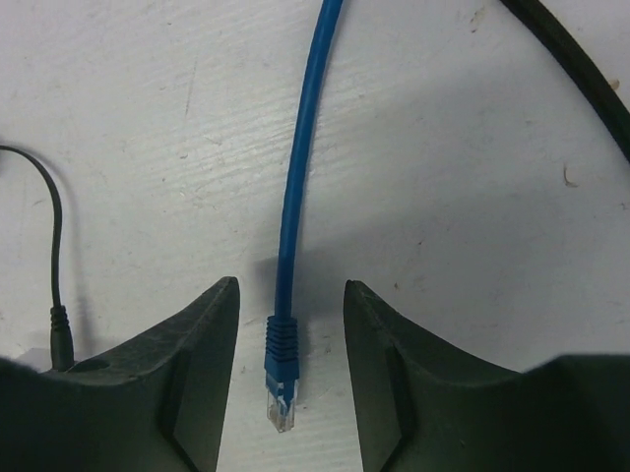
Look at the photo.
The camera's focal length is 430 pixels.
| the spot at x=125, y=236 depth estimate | 168 mm |
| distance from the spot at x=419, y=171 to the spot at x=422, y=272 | 36 mm |
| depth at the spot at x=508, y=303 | 152 mm |
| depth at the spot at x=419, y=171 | 147 mm |
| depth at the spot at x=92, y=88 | 157 mm |
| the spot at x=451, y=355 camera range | 82 mm |
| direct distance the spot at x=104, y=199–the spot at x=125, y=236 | 17 mm |
